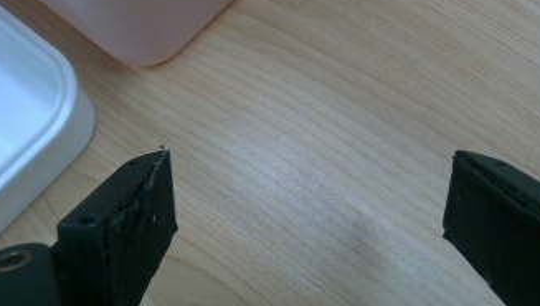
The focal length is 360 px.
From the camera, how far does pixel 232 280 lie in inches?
5.51

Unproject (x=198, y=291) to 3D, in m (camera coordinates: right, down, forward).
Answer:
(-0.027, 0.053, 0.139)

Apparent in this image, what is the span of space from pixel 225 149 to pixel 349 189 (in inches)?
2.19

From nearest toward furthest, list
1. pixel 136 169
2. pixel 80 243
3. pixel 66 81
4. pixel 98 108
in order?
pixel 80 243
pixel 136 169
pixel 66 81
pixel 98 108

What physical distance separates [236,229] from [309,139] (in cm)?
4.9

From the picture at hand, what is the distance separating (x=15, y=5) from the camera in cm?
18.2

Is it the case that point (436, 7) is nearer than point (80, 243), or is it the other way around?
point (80, 243)

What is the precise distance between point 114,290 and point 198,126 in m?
0.102

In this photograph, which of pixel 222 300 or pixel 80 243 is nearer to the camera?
pixel 80 243

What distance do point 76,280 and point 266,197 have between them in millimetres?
92

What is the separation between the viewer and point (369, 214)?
0.147 meters

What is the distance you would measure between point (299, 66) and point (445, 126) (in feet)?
0.234

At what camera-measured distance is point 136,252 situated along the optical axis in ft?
0.242

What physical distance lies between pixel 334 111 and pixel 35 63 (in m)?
0.141

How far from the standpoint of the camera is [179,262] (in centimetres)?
14.2

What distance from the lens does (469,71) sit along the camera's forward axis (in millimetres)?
167

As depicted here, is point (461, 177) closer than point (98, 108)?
Yes

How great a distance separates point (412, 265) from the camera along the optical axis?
141 millimetres

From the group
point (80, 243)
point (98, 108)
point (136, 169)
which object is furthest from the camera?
point (98, 108)

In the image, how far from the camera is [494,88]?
0.538 ft

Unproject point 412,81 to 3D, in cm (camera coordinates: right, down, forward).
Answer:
(6.6, -3.3, 16.6)

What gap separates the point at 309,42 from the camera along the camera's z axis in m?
0.173

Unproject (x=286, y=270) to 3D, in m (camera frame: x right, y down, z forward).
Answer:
(0.007, 0.046, 0.141)
